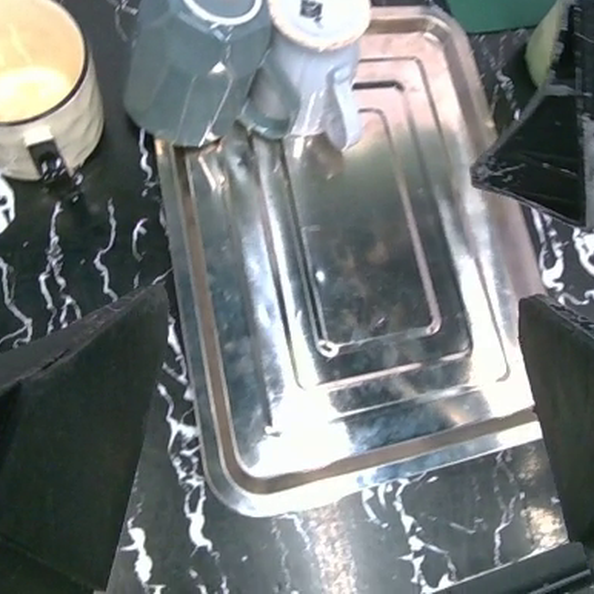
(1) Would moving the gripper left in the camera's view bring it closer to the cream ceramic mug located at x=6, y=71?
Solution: Yes
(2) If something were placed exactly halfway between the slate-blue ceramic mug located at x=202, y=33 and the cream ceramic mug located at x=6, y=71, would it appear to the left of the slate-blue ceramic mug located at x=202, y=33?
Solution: Yes
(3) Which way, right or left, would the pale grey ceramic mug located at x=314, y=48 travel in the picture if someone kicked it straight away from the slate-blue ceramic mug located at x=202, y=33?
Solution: Right
